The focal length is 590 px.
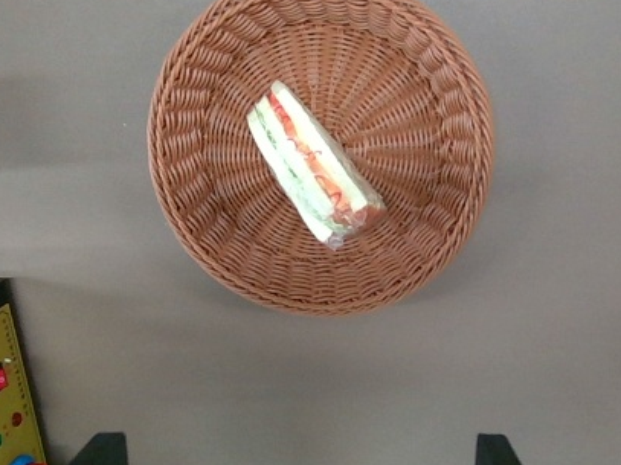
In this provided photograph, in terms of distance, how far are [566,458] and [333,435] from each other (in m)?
0.260

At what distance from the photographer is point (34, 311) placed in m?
0.631

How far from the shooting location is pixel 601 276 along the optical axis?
0.564 meters

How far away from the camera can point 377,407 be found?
629 millimetres

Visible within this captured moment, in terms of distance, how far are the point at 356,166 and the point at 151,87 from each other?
0.199m

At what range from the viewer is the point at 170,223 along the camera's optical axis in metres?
0.535

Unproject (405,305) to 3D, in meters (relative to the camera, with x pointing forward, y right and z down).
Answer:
(0.591, 0.096, 0.074)

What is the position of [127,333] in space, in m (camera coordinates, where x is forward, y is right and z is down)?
(0.628, -0.190, 0.106)

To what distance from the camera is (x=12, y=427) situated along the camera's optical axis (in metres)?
0.609

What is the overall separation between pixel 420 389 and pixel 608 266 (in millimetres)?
228

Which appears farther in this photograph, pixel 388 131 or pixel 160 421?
pixel 160 421

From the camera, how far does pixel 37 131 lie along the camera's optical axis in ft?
1.882

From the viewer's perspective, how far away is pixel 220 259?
1.801ft

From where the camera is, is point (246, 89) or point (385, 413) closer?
point (246, 89)

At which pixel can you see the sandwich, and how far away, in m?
(312,163), 0.469 m

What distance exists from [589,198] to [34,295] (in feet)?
1.842

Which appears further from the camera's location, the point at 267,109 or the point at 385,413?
the point at 385,413

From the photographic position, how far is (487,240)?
56.4 cm
